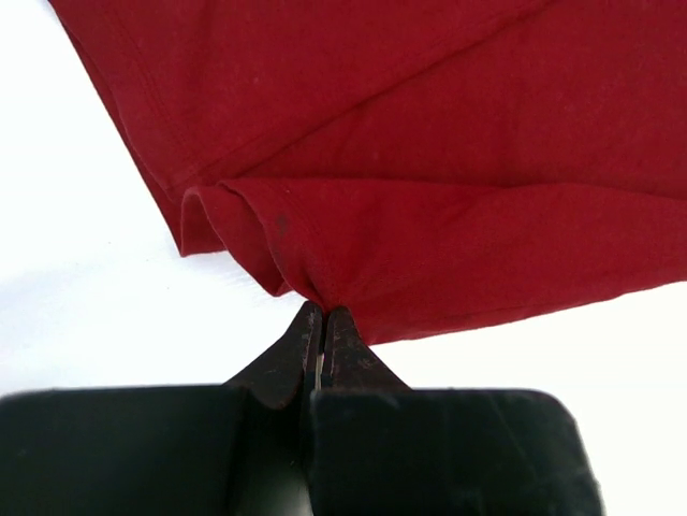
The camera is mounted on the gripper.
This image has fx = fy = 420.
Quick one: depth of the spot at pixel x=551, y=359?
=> Depth: 26.7cm.
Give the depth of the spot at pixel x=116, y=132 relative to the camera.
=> It's roughly 23.2cm from the lens.
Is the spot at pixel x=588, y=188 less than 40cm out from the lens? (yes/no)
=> Yes
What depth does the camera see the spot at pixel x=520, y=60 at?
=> Roughly 22.7cm.
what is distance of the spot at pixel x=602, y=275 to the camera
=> Approximately 22.3cm.
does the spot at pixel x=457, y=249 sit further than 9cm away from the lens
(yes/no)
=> Yes
